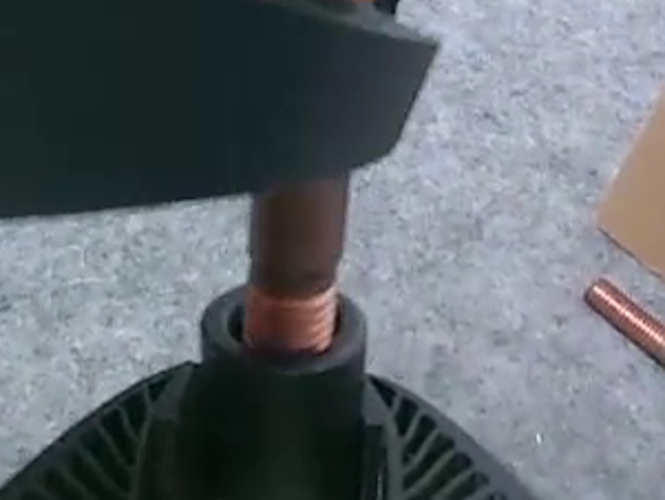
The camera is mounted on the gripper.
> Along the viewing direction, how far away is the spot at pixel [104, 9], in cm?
6.0 centimetres
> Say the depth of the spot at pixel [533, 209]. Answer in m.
0.329 metres
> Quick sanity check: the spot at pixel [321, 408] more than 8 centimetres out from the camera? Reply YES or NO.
YES
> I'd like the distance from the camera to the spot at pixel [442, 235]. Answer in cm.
31.6 centimetres
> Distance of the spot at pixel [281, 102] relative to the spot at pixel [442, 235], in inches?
9.5 inches
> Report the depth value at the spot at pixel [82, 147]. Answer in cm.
6.3 centimetres
